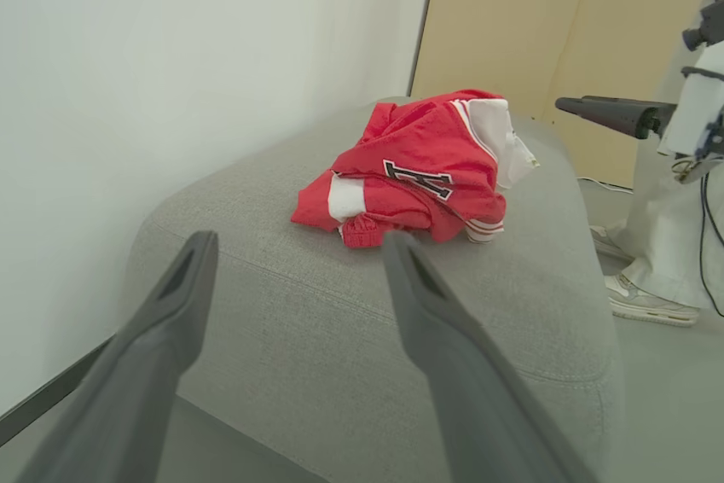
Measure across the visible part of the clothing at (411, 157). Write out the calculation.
Physical size ≈ 12.2 cm
Edges: (410, 103), (414, 228)
Size in pixels = √((414 - 410)² + (228 - 103)²) = 125 px
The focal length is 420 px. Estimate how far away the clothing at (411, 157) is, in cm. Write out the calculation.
Depth = focal length · physical size / size in pixels = 420 · 12.2 / 125 = 41.0 cm
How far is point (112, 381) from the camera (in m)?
0.066
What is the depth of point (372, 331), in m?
0.374
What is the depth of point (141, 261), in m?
0.491
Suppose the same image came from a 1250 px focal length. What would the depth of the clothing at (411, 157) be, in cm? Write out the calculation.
Depth = focal length · physical size / size in pixels = 1250 · 12.2 / 125 = 122.0 cm
